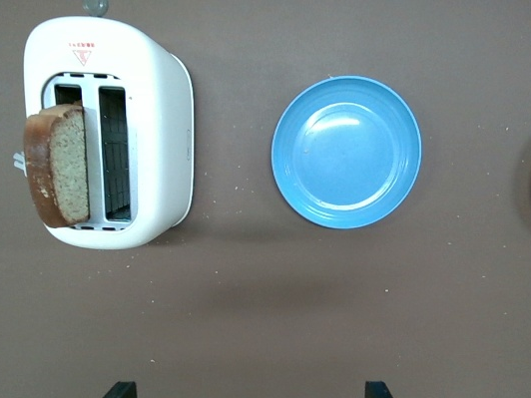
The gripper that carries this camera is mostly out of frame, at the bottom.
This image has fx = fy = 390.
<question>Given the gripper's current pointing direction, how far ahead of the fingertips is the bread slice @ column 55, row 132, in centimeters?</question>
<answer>16.3 centimeters</answer>
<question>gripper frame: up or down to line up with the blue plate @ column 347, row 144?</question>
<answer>up</answer>
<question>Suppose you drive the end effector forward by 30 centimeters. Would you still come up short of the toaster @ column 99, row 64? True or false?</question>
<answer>false</answer>
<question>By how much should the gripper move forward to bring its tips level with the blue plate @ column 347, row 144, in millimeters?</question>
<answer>373 millimeters</answer>
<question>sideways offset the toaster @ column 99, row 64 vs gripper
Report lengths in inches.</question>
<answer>6.0 inches to the left</answer>
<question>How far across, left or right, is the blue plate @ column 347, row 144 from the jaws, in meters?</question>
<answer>0.106 meters to the right</answer>
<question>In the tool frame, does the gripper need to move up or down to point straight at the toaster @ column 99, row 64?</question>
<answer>up</answer>
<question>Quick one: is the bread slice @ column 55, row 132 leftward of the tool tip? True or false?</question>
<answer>true</answer>
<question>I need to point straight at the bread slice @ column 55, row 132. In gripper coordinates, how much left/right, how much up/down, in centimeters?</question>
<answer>17.2 centimeters to the left; 14.0 centimeters up</answer>
